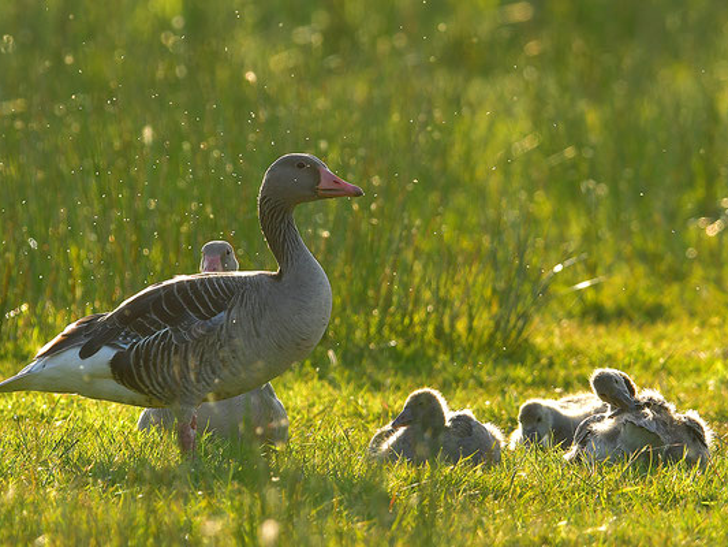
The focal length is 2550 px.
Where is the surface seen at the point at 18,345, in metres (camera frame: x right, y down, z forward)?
(-2.88, 0.60, 21.22)

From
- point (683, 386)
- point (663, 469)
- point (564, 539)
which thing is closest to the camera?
point (564, 539)

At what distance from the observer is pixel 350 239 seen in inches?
881

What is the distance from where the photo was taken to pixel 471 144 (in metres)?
30.4

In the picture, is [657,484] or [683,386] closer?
[657,484]

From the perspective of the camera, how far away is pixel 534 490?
44.6ft

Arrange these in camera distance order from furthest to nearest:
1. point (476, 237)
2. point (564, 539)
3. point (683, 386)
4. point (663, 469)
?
1. point (476, 237)
2. point (683, 386)
3. point (663, 469)
4. point (564, 539)

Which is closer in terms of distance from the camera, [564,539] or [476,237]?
[564,539]

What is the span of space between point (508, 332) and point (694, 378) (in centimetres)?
198

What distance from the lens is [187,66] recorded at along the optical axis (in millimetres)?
24225

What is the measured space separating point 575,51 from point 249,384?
907 inches

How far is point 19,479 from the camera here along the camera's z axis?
42.1ft

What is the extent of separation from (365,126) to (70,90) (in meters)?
4.62

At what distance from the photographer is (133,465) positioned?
1323 cm

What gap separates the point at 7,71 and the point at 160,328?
1387 centimetres

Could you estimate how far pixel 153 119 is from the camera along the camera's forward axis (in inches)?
894

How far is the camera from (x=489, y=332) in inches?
895

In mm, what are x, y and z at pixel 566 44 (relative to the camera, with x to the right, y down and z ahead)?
(3089, -3496, 38924)

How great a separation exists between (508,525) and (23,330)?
9970mm

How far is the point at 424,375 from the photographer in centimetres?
2086

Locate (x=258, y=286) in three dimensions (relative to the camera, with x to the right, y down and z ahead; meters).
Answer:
(-0.59, 0.07, 14.40)

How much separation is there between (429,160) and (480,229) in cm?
120

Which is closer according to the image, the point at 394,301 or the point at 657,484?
the point at 657,484
